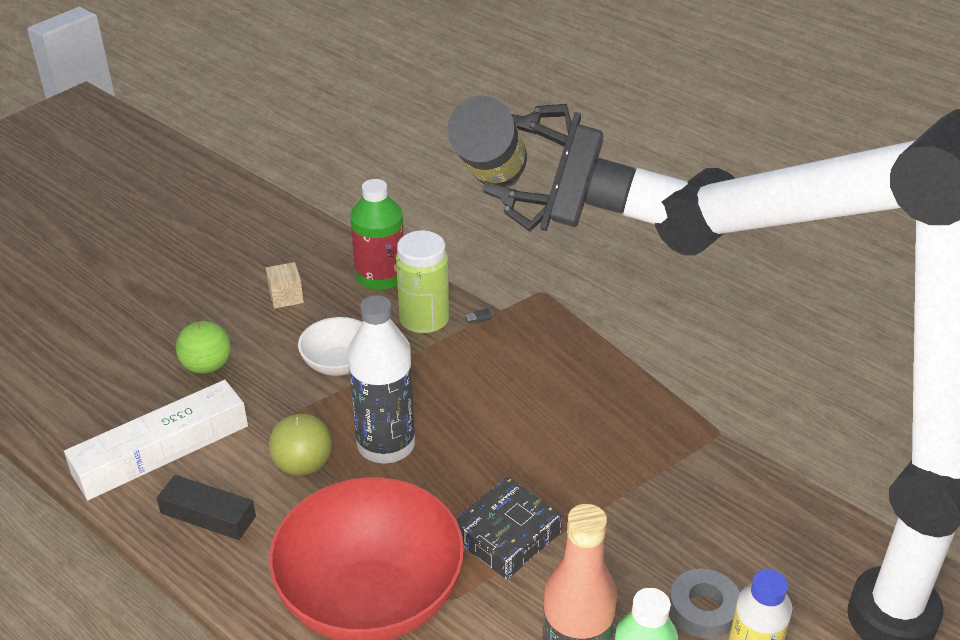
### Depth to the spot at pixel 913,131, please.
roughly 346 cm

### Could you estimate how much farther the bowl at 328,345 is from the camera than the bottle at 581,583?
roughly 47 cm

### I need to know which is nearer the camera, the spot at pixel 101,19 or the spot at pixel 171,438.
the spot at pixel 171,438

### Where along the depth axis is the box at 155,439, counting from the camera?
roughly 127 cm

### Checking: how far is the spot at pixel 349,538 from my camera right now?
roughly 120 cm

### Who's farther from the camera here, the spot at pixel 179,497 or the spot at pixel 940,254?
the spot at pixel 179,497

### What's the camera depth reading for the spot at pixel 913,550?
roughly 104 cm

